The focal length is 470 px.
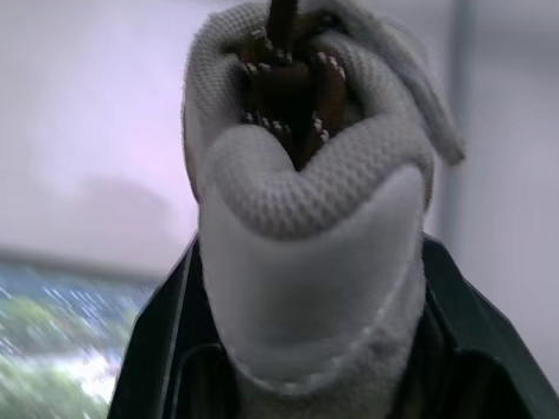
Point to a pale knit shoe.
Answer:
(307, 188)

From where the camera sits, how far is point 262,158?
0.064 meters

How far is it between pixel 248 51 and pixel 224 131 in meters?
0.013

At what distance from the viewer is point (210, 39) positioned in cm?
7.5

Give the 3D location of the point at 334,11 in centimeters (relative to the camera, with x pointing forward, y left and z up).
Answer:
(7.4, -0.8, 3.1)

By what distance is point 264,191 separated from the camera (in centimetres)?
6.0

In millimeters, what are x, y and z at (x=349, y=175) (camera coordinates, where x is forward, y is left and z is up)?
(59, -9, 4)

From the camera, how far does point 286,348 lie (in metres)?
0.060

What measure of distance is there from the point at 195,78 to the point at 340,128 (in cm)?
2.5

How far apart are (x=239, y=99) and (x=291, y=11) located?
0.015 m

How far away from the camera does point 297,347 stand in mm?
60

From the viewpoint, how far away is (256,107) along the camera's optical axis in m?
0.072

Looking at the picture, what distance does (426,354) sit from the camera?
2.60 inches

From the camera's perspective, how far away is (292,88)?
7.1cm
